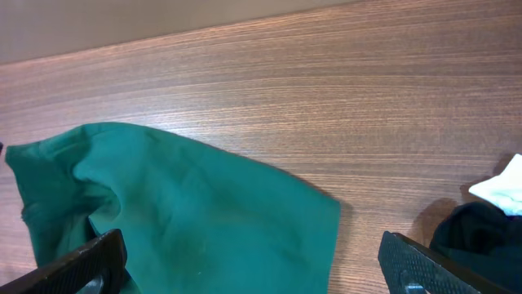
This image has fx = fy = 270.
Q: Should the TCP slide left or right to align with the black garment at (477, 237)? Reply in plain English.
A: That's right.
Q: How far forward must the end effector still travel before its fingertips come level with the green cloth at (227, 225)? Reply in plain English.
A: Estimated 18.4 cm.
Q: how much further forward from the fingertips to the black garment
Reply in plain English.
A: That'd be 10.8 cm.
